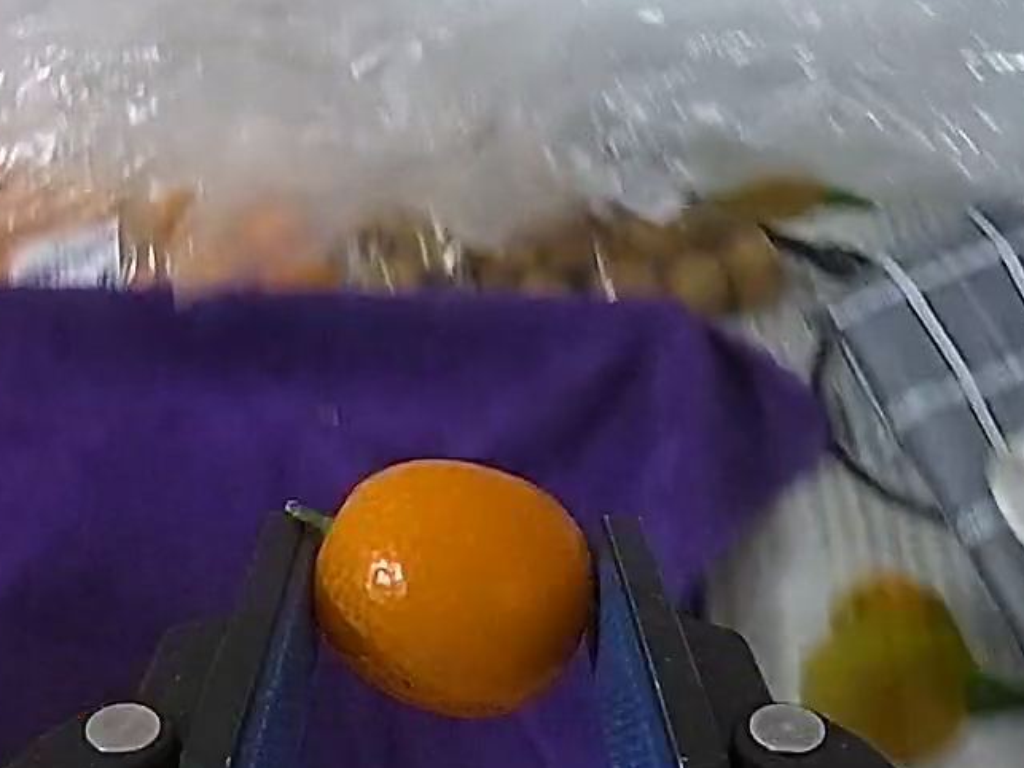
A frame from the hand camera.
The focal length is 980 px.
Prompt: Suppose two grippers wait at opposite side edges of the image. Which one, left or right, has the longer reach to the grey checked cloth located at (953,325)? Return JSON.
Response: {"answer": "left"}

Prompt: Suppose a sheet of paper hides the photo's left half. Would most of the grey checked cloth located at (953,325) be hidden? Return JSON.
Response: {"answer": "no"}

